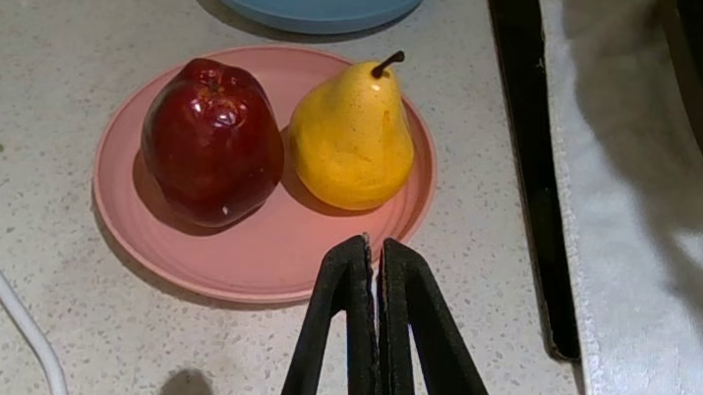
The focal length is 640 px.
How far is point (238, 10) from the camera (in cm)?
46.4
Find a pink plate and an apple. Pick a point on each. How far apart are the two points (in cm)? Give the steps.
Pink plate: at (248, 263), depth ~ 36.0 cm
Apple: at (212, 150), depth ~ 32.0 cm
Gap in the image plane ~ 5.7 cm
Depth gap = 36.0 - 32.0 = 4.0 cm
Total distance = sqrt(gap in the image plane**2 + depth gap**2) = sqrt(5.7**2 + 4.0**2) = 7.0 cm
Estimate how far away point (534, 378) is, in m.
0.328
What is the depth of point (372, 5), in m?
0.474
